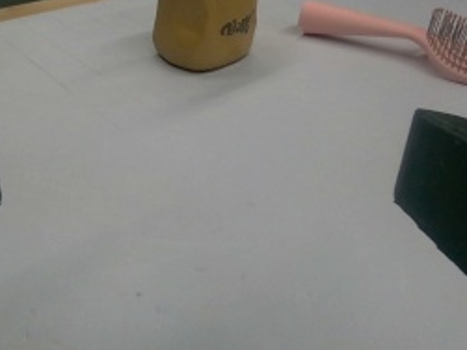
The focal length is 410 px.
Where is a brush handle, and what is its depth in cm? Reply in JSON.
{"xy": [326, 19], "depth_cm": 36.2}
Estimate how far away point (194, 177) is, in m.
0.216
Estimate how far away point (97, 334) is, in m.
0.145
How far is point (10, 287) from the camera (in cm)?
15.9
